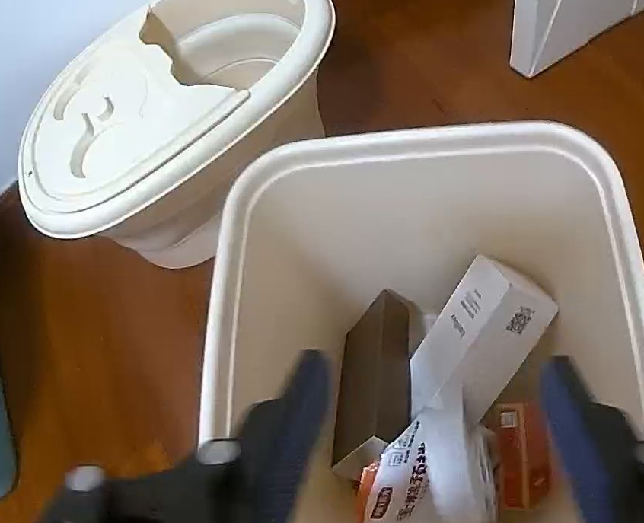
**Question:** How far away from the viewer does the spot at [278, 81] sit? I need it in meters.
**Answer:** 0.373 m

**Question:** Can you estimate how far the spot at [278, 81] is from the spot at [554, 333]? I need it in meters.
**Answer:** 0.297 m

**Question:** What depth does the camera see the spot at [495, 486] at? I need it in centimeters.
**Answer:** 32.1 cm

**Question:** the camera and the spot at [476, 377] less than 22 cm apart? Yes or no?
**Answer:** no

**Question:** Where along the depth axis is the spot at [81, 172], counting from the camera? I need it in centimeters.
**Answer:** 40.0 cm

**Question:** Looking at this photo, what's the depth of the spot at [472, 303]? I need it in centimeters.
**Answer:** 32.5 cm

